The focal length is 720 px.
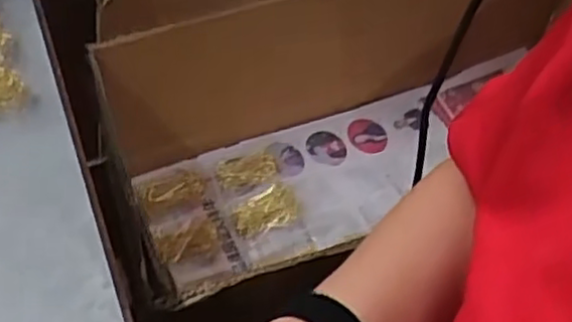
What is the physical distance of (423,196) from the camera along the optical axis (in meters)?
0.42

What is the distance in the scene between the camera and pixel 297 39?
2.716ft

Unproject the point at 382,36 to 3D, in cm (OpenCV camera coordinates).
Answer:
(11.9, -15.4, 88.8)

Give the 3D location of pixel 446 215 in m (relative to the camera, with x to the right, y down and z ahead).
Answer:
(0.088, 0.030, 0.390)

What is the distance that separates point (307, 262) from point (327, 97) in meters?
0.42

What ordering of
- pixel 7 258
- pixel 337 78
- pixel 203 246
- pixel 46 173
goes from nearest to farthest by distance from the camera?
1. pixel 7 258
2. pixel 46 173
3. pixel 203 246
4. pixel 337 78

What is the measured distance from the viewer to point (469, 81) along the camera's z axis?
971 millimetres

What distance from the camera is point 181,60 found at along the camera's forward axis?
77.1 centimetres

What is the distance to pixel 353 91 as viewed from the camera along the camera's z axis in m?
0.93

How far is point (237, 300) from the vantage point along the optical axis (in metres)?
0.52

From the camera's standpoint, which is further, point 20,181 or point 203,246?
point 203,246

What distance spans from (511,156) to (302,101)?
0.62m

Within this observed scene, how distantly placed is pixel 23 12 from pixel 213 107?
0.25 m

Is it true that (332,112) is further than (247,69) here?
Yes

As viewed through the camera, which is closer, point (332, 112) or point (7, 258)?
point (7, 258)

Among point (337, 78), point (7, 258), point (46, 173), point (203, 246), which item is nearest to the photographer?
point (7, 258)

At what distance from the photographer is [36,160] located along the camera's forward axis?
501 millimetres

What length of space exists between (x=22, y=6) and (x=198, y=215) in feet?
0.97

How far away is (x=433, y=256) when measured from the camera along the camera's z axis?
37.6cm

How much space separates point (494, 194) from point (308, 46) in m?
0.56

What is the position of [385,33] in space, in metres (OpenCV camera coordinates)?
(0.123, -0.158, 0.885)

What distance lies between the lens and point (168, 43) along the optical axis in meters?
0.75

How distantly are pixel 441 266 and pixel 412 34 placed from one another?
1.906 ft
